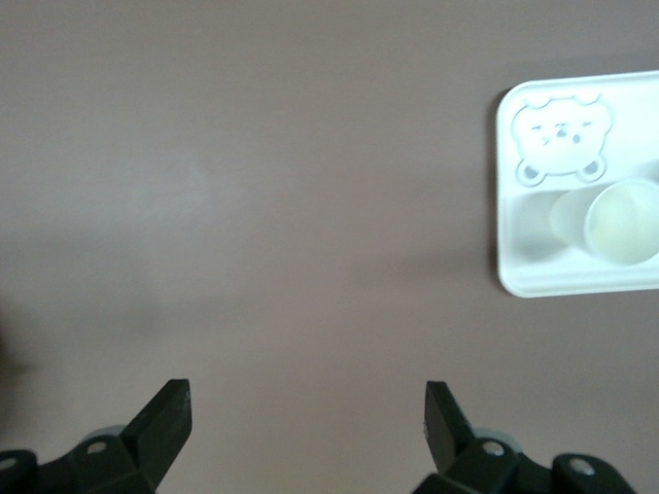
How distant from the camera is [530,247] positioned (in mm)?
428

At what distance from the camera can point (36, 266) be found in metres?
0.450

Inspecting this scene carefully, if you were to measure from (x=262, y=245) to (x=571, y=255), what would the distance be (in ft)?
1.106

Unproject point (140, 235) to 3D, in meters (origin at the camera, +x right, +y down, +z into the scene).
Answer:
(-0.213, -0.018, 0.441)

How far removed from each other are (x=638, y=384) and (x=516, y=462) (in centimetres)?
47.6

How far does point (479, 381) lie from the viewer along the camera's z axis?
45.7cm

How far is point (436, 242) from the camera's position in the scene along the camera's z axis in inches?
17.04

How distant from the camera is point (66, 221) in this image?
0.441m

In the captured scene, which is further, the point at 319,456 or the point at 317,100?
the point at 319,456

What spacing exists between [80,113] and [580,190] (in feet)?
1.712

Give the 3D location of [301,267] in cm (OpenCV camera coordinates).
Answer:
(-3.5, 1.7, 44.1)

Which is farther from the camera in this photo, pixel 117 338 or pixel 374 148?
pixel 117 338

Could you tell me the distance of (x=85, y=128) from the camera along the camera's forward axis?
423mm

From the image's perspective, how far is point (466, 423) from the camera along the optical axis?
0.393ft

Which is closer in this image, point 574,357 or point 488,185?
point 488,185

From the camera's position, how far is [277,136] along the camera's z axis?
0.420 m

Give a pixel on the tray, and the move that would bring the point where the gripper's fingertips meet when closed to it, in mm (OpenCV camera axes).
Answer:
(535,273), offset (232, -39, 268)

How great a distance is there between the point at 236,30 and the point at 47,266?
334 mm
